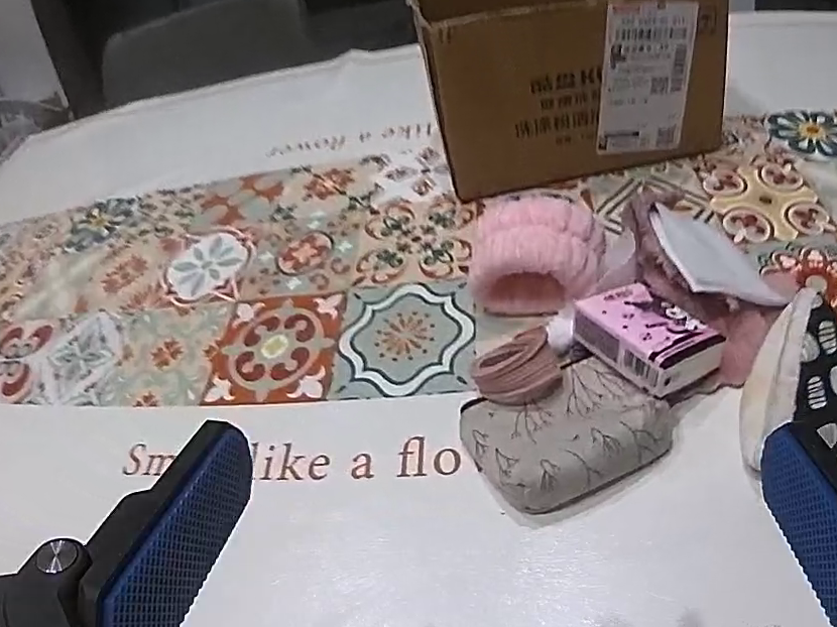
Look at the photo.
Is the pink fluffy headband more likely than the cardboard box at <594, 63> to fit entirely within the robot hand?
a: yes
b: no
a
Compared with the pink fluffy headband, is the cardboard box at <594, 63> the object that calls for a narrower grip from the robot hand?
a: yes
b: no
b
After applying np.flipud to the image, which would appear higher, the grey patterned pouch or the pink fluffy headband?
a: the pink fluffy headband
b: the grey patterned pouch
b
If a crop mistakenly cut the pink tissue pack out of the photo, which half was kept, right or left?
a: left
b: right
a
